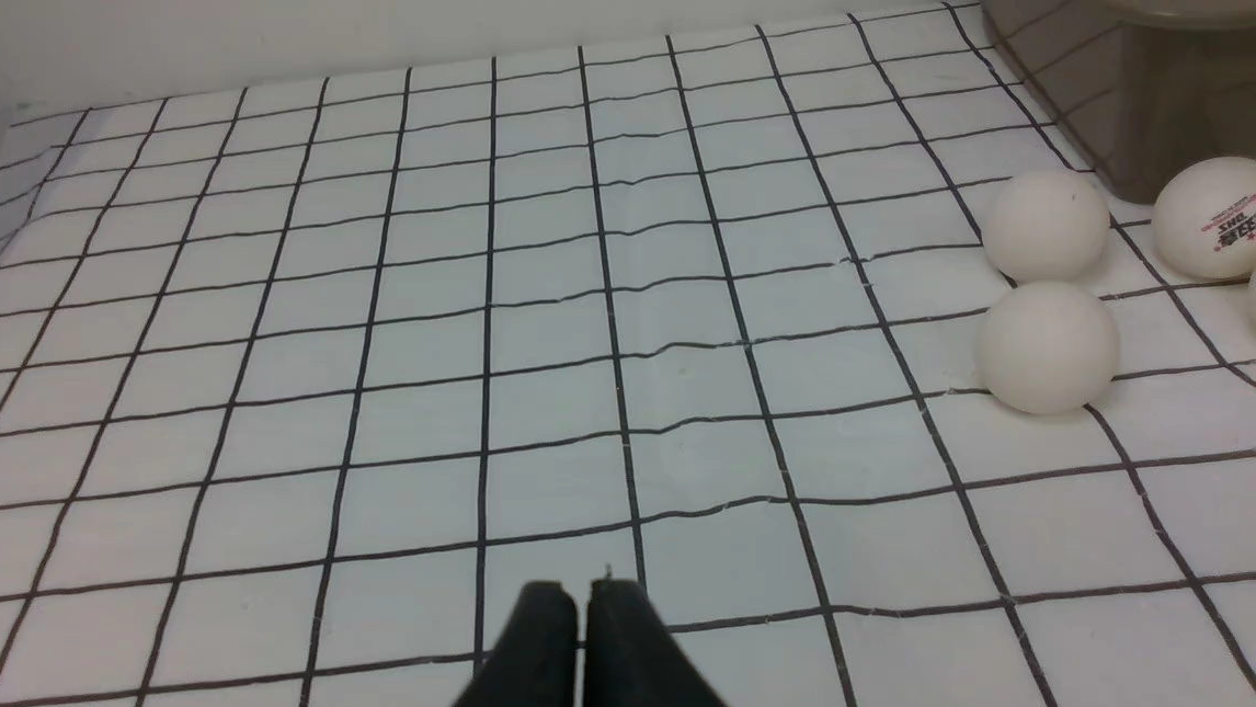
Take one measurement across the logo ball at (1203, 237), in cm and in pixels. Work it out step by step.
True size ≈ 3.7 cm
Opposite edges: (1203, 161), (1203, 281)
Apparent size = 281 - 161 = 120 px
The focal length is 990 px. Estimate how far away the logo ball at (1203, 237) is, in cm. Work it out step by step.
Depth = focal length · true size / apparent size = 990 · 3.7 / 120 = 30.5 cm
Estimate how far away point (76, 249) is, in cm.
42.9
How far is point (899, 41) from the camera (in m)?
0.472
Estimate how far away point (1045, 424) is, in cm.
28.5
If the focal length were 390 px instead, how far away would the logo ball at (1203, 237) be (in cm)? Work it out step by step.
Depth = focal length · true size / apparent size = 390 · 3.7 / 120 = 12.0 cm
